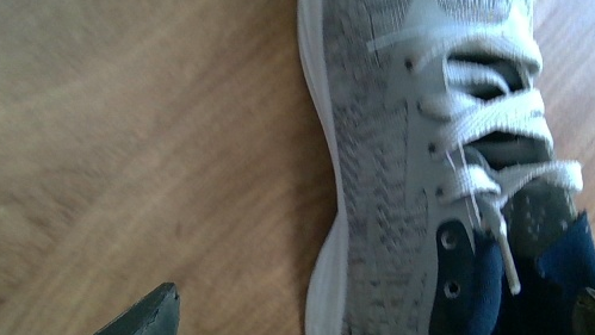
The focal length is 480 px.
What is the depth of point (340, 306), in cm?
19.8
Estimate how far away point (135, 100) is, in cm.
20.0
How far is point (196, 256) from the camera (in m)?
0.224
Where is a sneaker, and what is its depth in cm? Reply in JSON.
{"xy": [421, 57], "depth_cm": 15.0}
